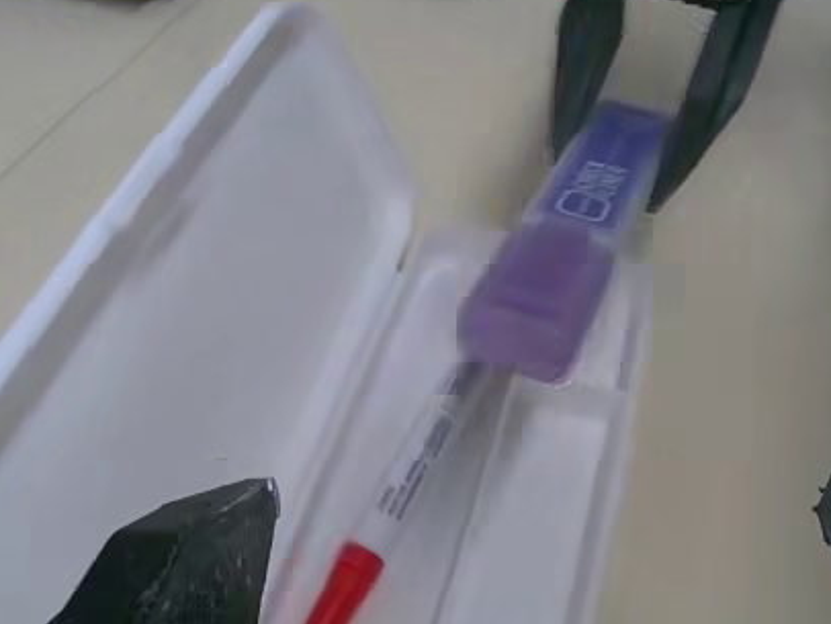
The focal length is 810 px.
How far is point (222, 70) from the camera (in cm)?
20.6
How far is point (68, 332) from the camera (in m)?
0.169
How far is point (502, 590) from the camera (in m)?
0.228
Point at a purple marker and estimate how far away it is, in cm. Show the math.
Position in the image: (533, 305)
Edges: (524, 218), (615, 260)
Size in pixels = √((615 - 524)² + (260 - 218)²) = 100 px
Real size ≈ 2.8 cm
Depth = focal length × real size / size in pixels = 810 × 2.8 / 100 = 22.7 cm
